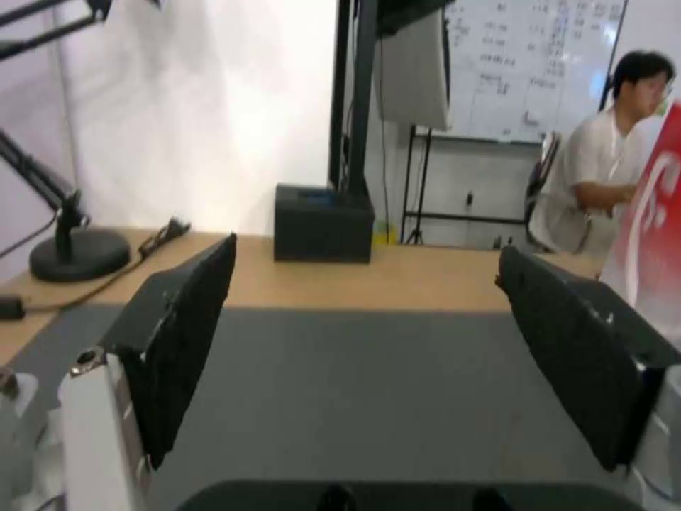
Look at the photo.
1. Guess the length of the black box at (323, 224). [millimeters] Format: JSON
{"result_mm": 195}
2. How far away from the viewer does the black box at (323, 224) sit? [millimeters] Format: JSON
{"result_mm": 684}
